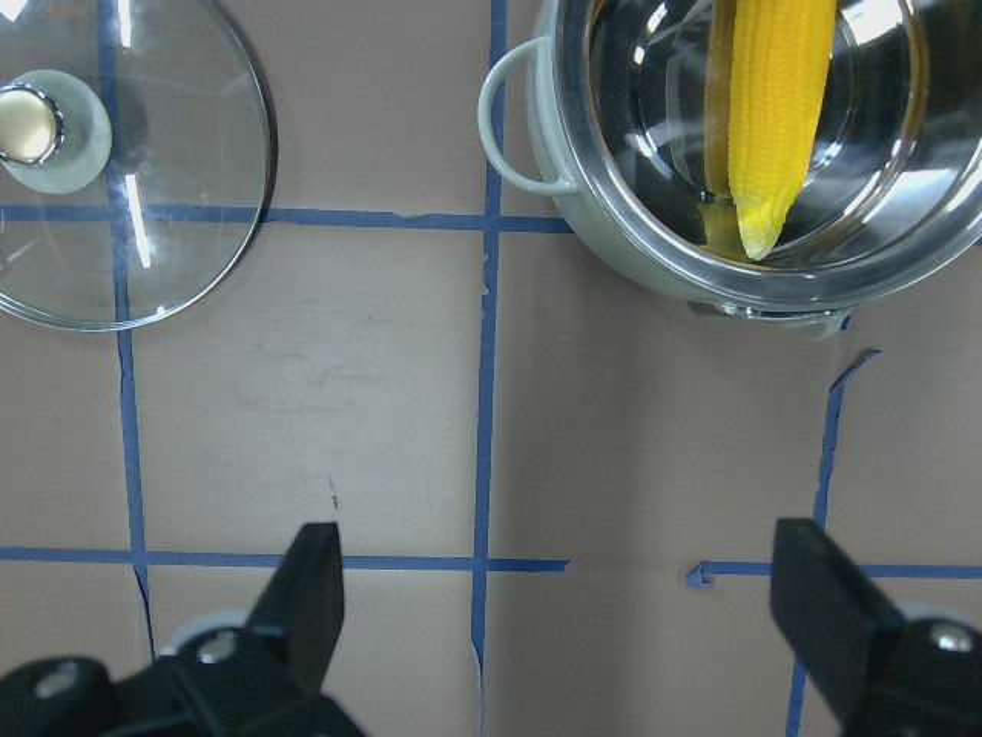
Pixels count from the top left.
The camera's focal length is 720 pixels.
* **forward end effector travel left to the corn at (783,37):** 0.239 m.
* **horizontal and vertical gripper correction for the metal knob:** 0.268 m left, 0.115 m up.
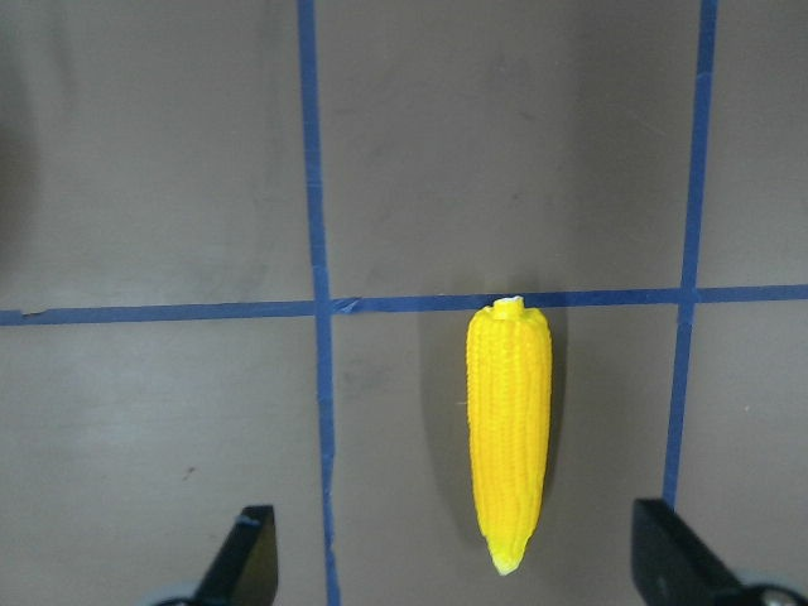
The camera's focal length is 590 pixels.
* **forward end effector travel left to the corn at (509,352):** 0.176 m.
* **horizontal and vertical gripper correction for the corn:** 0.045 m right, 0.013 m up.
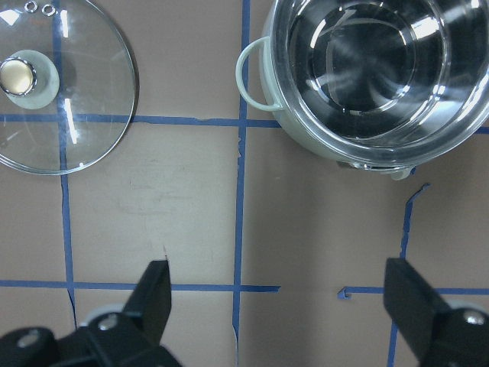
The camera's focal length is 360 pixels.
* **forward end effector travel left to the pot at (376,84):** 0.298 m.
* **horizontal and vertical gripper correction for the metal knob at (17,73):** 0.274 m left, 0.108 m up.
